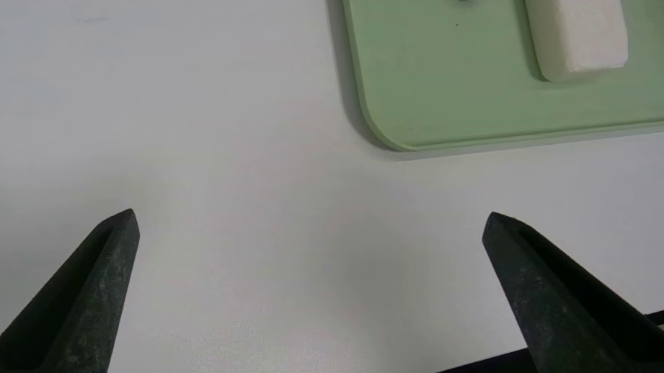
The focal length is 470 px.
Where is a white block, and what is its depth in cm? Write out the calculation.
Pixel: (574, 24)
Endpoints: (531, 33), (623, 15)
Size in pixels = sqrt((623 - 531)^2 + (33 - 15)^2) = 94 px
Actual size ≈ 6.4 cm
Distance from the camera = focal length * actual size / size in pixels = 470 * 6.4 / 94 = 32.0 cm
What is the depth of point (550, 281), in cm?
9.8
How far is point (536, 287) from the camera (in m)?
0.103
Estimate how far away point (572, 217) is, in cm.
33.6
